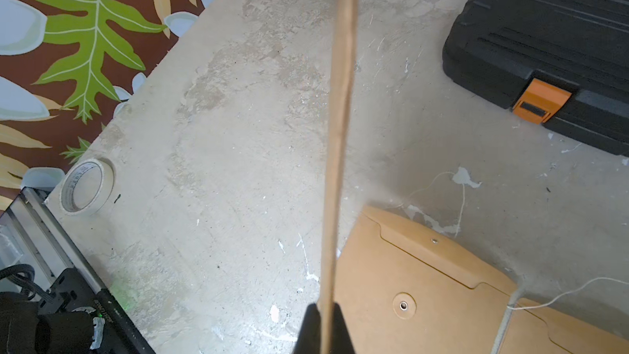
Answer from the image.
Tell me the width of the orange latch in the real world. 40mm
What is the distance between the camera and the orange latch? 285mm
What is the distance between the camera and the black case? 274mm
